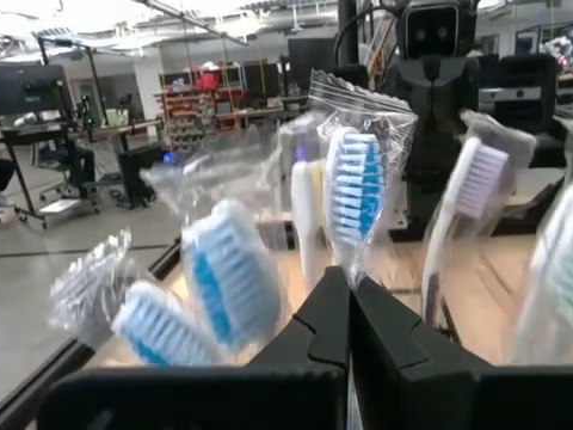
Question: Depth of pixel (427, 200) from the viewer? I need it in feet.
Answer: 1.7 feet

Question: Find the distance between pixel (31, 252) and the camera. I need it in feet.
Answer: 10.0 feet

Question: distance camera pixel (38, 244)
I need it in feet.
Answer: 10.5 feet

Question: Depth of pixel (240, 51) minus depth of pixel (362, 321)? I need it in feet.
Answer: 13.9 feet

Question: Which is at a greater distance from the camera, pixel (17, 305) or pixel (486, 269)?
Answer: pixel (17, 305)

